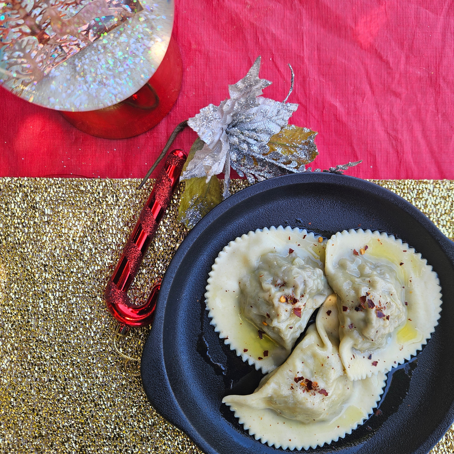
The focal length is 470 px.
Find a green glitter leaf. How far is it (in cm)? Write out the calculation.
Pixel: (198, 194)
Endpoints: (191, 227), (203, 142)
Size in pixels = √((203 - 191)² + (227 - 142)²) = 86 px
True size ≈ 5.7 cm
Depth = focal length × true size / size in pixels = 470 × 5.7 / 86 = 31.2 cm
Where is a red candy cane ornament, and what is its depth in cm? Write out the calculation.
Pixel: (141, 248)
Endpoints: (120, 331), (174, 149)
Size in pixels = √((174 - 120)² + (331 - 149)²) = 190 px
True size ≈ 12.5 cm
Depth = focal length × true size / size in pixels = 470 × 12.5 / 190 = 30.9 cm
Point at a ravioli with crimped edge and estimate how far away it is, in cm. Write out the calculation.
Pixel: (308, 392)
Endpoints: (256, 439), (341, 364)
Size in pixels = √((341 - 256)² + (439 - 364)²) = 113 px
True size ≈ 7.1 cm
Depth = focal length × true size / size in pixels = 470 × 7.1 / 113 = 29.5 cm
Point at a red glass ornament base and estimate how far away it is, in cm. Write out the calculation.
Pixel: (136, 104)
Endpoints: (91, 135), (182, 73)
Size in pixels = √((182 - 91)² + (135 - 73)²) = 110 px
True size ≈ 7.0 cm
Depth = focal length × true size / size in pixels = 470 × 7.0 / 110 = 29.9 cm
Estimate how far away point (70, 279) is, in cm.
32.2
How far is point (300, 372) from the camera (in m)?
0.29
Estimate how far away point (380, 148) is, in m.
0.33
